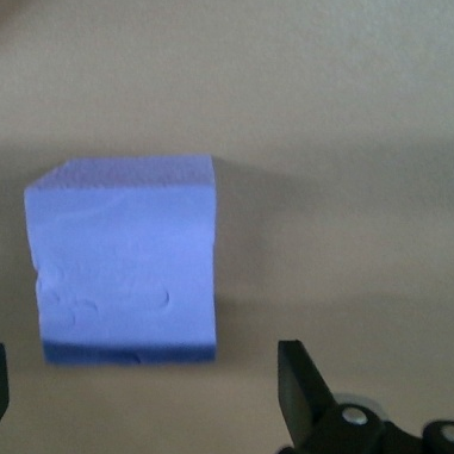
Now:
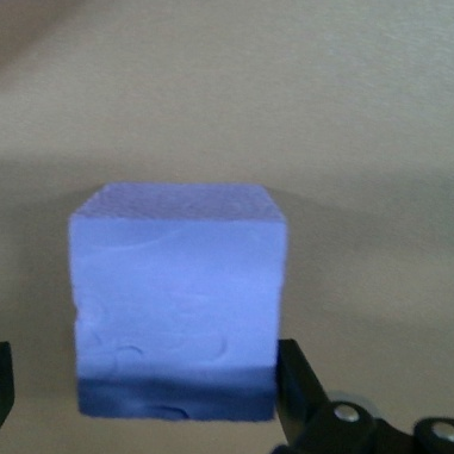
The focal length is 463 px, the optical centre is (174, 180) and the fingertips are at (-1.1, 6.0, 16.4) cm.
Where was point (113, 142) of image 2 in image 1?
[73, 121]
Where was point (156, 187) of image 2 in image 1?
[112, 161]
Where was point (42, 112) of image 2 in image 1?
[6, 96]
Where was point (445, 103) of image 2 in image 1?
[376, 71]
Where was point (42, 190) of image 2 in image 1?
[10, 168]
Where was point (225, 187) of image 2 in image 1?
[175, 158]
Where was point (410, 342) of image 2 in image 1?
[354, 293]
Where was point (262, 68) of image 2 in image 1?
[207, 46]
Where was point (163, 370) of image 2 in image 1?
[115, 321]
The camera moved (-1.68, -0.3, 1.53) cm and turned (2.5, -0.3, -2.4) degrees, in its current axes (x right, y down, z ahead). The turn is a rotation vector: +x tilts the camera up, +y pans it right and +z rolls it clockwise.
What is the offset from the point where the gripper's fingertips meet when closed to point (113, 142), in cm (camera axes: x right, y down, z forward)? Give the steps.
Match in image 1: (73, 121)
Lens distortion: small
With the camera's turn undone = (73, 121) rotated by (-2.5, 0.3, 2.4) degrees = (78, 137)
Disparity in x = 78 - 113 = -35 px
Pixels from centre = 78 - 174 = -96 px
Depth = (focal length · move right - pixels from centre · move ahead) / disparity = (463 · (-1.68) - (-96) · 1.53) / (-35) = (-777.84 - (-146.88)) / (-35) = -630.96 / (-35) = 18.0 cm
Right of the camera = (x - centre x) · depth / focal length = (113 - 174) · 18.0 / 463 = -2.4 cm
Down from the camera = (y - centre y) · depth / focal length = (142 - 180) · 18.0 / 463 = -1.5 cm
From the fingertips = (right, down, depth) - fingertips = (-2.4, -1.5, 18.0) - (-1.1, 6.0, 16.4) = (-1.3, -7.5, 1.6) cm
Between the fingers? no
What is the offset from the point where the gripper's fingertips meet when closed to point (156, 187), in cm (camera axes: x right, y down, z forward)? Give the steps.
Match in image 1: (112, 161)
Lens distortion: small
With the camera's turn undone = (112, 161) rotated by (-2.5, 0.3, 2.4) degrees = (115, 179)
Disparity in x = 115 - 156 = -41 px
Pixels from centre = 115 - 174 = -59 px
Depth = (focal length · move right - pixels from centre · move ahead) / disparity = (463 · (-1.68) - (-59) · 1.53) / (-41) = (-777.84 - (-90.27)) / (-41) = -687.57 / (-41) = 16.8 cm
Right of the camera = (x - centre x) · depth / focal length = (156 - 174) · 16.8 / 463 = -0.7 cm
Down from the camera = (y - centre y) · depth / focal length = (187 - 180) · 16.8 / 463 = 0.3 cm
From the fingertips = (right, down, depth) - fingertips = (-0.7, 0.3, 16.8) - (-1.1, 6.0, 16.4) = (0.4, -5.7, 0.4) cm
Between the fingers? no
